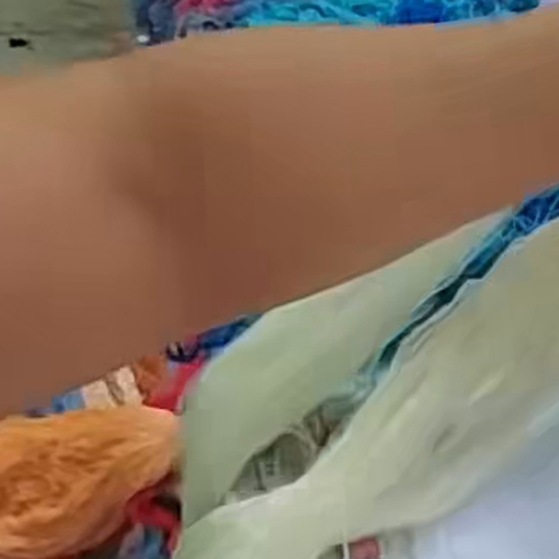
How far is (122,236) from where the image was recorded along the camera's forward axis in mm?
311

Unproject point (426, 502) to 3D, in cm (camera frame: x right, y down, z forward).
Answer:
(6.6, 9.9, 44.7)

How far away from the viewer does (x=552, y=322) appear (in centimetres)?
44.2

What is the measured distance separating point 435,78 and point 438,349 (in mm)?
159

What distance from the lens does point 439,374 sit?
1.490ft

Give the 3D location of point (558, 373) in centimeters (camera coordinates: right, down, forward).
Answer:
(12.6, 4.2, 44.1)

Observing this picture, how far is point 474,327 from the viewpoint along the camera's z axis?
0.453 metres

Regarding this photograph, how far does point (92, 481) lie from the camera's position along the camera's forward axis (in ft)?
3.512

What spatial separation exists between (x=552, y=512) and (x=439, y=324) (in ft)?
0.324

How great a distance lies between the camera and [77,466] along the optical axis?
3.521 feet

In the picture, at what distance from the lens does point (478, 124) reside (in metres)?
0.345

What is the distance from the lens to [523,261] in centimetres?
45.0

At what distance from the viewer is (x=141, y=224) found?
1.026 ft

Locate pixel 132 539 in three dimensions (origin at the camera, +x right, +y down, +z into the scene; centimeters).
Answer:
(-15.5, 27.7, 110.8)
